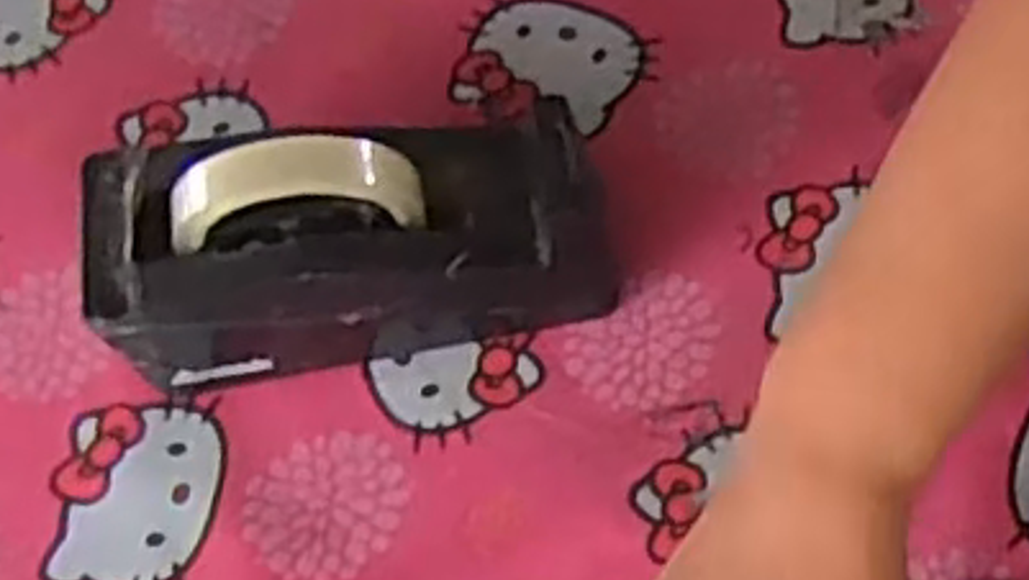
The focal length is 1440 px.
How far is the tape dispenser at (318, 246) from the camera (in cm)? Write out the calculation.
Edges: (80, 276), (606, 219)
Real size: about 21.7 cm
Size in the image = sqrt((606 - 80)^2 + (276 - 219)^2) = 529 px
Distance from the camera = focal length * real size / size in the image = 1440 * 21.7 / 529 = 59.1 cm
